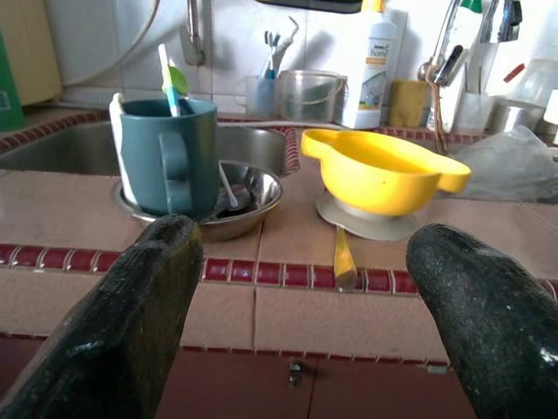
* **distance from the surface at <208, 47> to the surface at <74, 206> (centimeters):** 49.8
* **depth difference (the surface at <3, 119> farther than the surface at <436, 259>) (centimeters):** 43.1
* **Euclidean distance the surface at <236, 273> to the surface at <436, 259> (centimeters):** 18.1
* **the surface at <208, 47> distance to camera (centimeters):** 70.0
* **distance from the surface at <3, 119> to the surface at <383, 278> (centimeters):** 58.2
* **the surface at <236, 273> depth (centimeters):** 25.0
